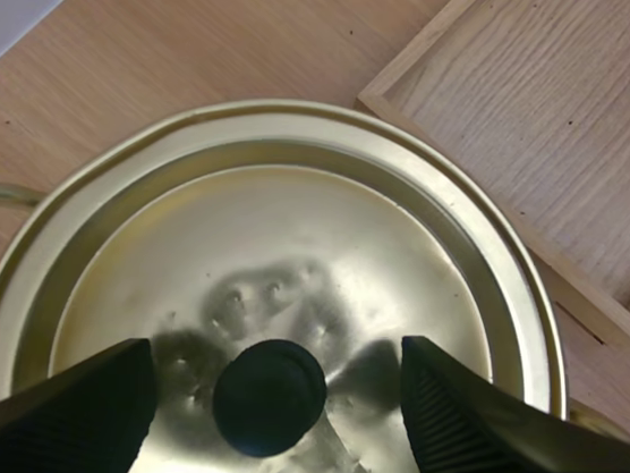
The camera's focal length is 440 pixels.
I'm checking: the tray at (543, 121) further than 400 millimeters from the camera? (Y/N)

N

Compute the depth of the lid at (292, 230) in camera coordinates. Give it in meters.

0.141 meters

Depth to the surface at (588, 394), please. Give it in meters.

0.197 meters

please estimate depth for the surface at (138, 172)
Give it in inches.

5.3 inches

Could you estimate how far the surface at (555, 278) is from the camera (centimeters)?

18.5 centimeters

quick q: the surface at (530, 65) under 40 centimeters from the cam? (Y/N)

Y

